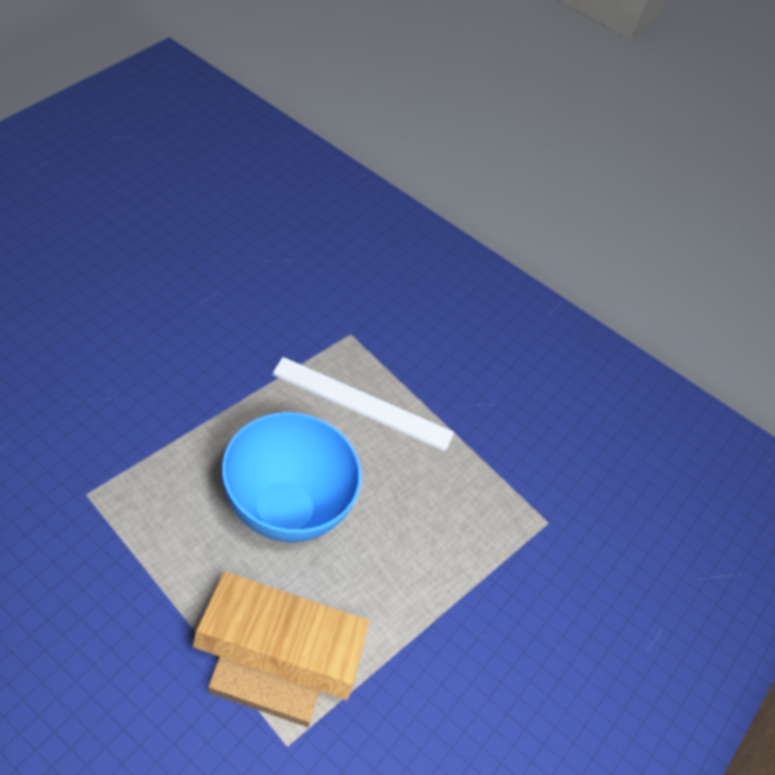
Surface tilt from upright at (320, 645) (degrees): 71 degrees
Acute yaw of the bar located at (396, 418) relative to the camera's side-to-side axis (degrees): 22 degrees
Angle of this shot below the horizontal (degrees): 52 degrees
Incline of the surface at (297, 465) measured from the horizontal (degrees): 49 degrees
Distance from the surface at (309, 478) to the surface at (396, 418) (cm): 15 centimetres
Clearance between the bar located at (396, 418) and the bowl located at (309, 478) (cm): 10 centimetres
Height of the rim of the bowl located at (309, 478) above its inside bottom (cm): 8 centimetres
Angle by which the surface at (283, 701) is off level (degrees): 1 degree
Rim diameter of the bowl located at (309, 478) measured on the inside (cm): 14 centimetres
